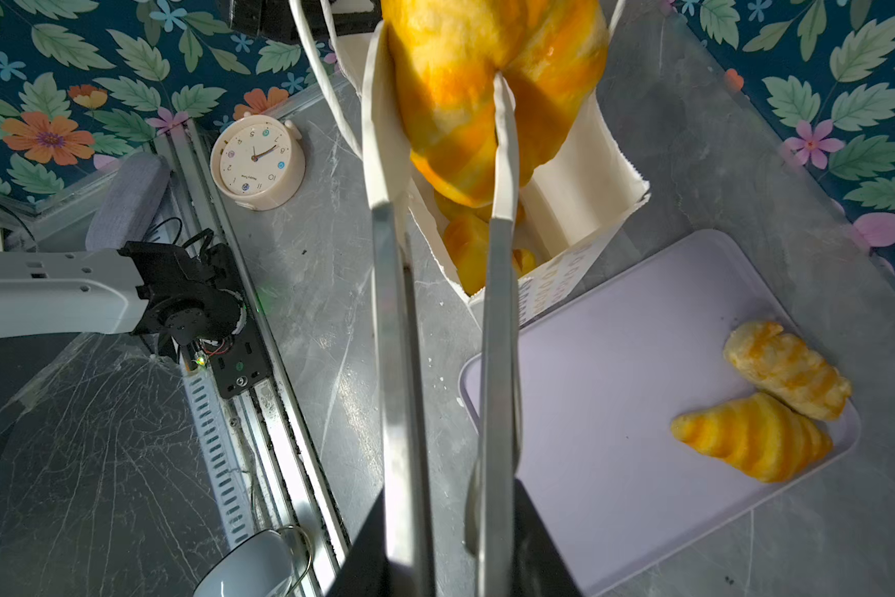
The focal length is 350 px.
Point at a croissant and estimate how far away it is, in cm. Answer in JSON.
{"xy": [751, 432], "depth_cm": 35.6}
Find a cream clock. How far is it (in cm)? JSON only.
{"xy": [257, 155], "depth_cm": 50.2}
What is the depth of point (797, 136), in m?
0.458
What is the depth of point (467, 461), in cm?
42.1
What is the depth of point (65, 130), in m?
0.496
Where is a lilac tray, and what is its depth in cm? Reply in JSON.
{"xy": [620, 359], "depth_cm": 42.3}
